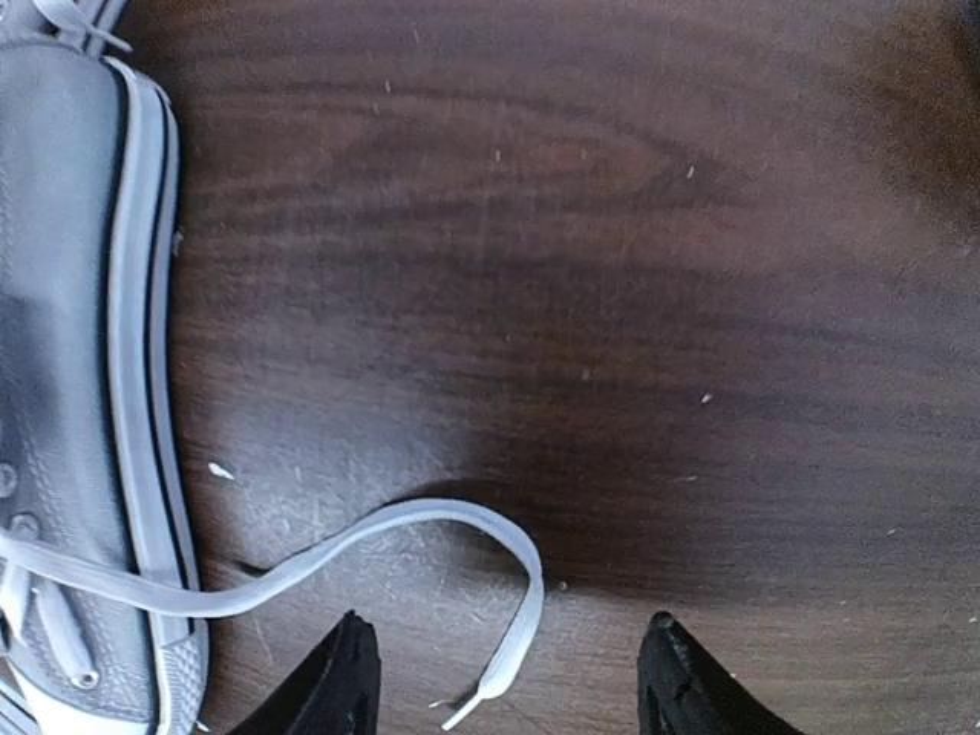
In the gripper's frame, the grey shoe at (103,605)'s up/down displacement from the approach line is 19 mm down.
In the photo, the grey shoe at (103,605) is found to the left of the gripper.
